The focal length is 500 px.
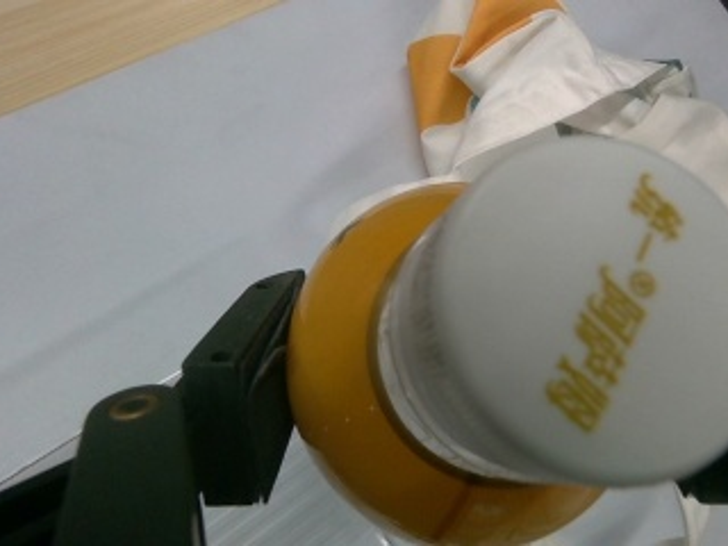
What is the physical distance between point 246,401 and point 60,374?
0.273 m

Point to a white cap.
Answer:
(599, 308)

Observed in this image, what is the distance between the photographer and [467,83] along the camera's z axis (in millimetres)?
297

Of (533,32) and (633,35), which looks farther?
(633,35)

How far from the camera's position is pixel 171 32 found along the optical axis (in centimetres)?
35.1

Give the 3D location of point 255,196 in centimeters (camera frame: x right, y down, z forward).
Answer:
(-6.9, -4.9, 32.7)

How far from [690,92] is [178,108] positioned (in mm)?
361

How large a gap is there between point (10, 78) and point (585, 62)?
13.67 inches

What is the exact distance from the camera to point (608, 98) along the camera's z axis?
1.003 feet

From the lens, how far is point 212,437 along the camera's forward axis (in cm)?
7.2

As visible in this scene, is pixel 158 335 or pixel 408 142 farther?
pixel 408 142

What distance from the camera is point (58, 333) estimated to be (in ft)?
0.976

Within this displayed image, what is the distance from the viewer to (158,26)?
354 mm

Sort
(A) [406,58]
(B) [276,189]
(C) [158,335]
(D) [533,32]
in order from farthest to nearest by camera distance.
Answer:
1. (A) [406,58]
2. (B) [276,189]
3. (C) [158,335]
4. (D) [533,32]

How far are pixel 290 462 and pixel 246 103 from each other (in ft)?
0.760

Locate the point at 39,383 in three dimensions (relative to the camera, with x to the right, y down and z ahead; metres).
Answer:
(-0.180, 0.062, 0.292)

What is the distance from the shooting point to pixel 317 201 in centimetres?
33.1

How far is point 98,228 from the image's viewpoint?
0.310m
